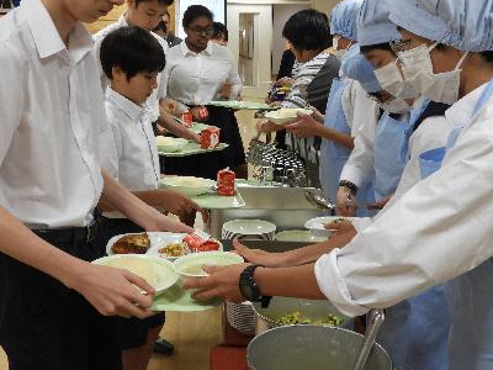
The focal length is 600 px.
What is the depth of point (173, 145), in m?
2.98
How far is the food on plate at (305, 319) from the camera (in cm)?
146.1
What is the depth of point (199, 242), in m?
1.53
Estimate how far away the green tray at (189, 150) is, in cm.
298.2
